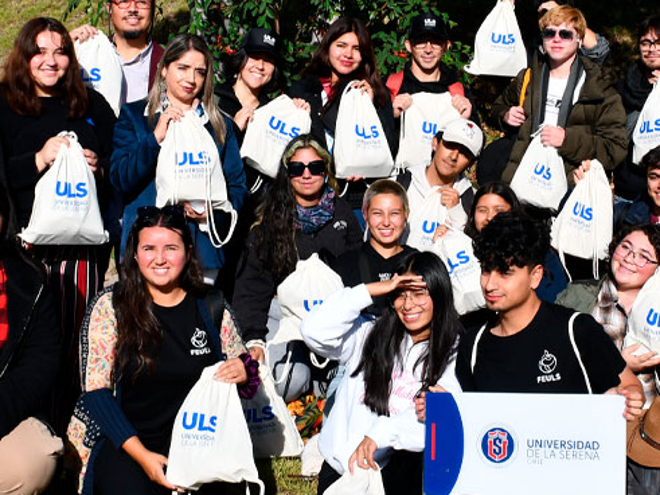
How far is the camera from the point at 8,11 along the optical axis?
16468 millimetres

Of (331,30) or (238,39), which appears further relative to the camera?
(238,39)

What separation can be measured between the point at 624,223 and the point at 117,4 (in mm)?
2832

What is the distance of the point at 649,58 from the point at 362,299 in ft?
8.60

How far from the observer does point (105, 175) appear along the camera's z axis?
5.77 meters

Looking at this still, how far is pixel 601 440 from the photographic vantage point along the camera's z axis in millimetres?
4177

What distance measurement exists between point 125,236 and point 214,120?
0.75 meters

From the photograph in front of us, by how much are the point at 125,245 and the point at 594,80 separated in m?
2.74

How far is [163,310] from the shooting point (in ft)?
16.7

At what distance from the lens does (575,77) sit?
6364 millimetres

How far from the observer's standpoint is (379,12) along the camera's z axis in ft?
28.3

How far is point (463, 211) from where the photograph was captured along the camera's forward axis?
6232mm

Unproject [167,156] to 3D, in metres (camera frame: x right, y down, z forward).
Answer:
(-0.77, -0.43, 5.70)

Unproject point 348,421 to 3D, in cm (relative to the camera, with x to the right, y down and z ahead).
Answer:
(8, 70, 474)

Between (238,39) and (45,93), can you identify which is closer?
(45,93)

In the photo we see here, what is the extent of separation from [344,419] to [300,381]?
1.55 metres

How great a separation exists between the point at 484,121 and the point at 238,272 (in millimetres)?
5324

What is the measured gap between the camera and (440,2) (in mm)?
12592

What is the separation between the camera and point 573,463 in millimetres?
4189

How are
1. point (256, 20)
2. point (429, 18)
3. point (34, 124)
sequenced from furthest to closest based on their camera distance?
1. point (256, 20)
2. point (429, 18)
3. point (34, 124)

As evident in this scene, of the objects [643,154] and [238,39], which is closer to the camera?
[643,154]

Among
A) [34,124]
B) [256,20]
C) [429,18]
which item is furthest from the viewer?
[256,20]

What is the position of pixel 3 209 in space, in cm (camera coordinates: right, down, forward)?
(-127, -15, 474)
